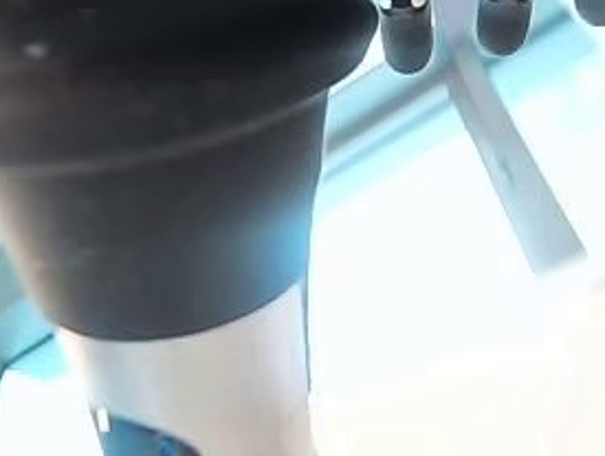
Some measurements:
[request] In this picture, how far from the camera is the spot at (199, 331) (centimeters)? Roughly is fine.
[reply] 6 centimeters.
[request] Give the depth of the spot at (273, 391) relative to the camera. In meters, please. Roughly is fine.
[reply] 0.07 meters.
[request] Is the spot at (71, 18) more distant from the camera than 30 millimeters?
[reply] Yes.
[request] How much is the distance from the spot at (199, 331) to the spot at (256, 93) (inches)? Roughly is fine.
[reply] 1 inch.
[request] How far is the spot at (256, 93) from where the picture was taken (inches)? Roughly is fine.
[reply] 2 inches.
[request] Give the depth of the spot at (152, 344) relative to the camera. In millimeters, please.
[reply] 63 millimeters.
